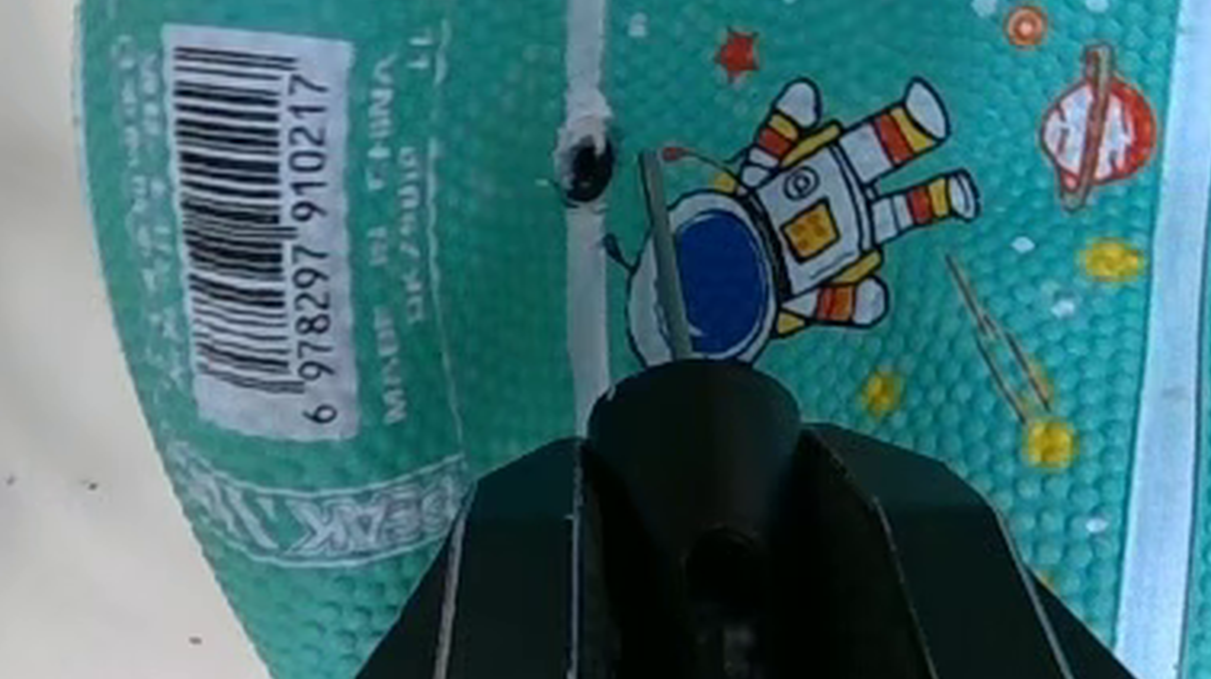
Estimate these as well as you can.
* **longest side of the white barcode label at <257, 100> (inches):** 1.2
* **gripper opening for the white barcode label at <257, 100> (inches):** 0.5
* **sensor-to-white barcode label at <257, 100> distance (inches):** 3.6
